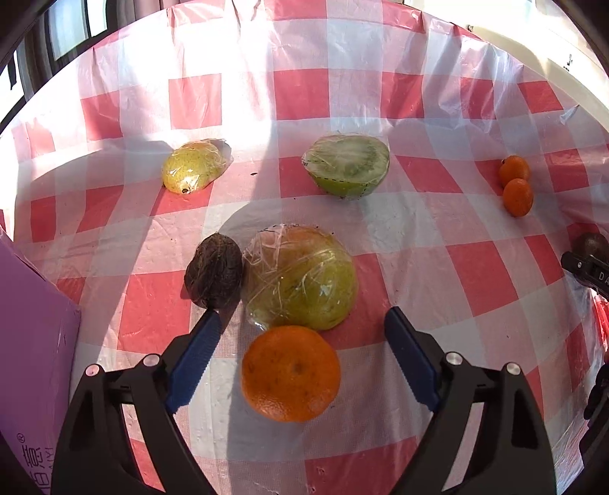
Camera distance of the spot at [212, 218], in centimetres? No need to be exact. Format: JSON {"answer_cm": 16}
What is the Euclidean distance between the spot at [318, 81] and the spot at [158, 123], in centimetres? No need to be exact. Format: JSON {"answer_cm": 17}
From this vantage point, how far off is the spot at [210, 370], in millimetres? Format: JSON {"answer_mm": 103}
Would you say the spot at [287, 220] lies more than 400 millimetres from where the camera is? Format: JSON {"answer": false}
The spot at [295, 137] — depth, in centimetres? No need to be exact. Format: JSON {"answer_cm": 22}
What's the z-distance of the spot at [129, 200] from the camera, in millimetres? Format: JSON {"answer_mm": 180}
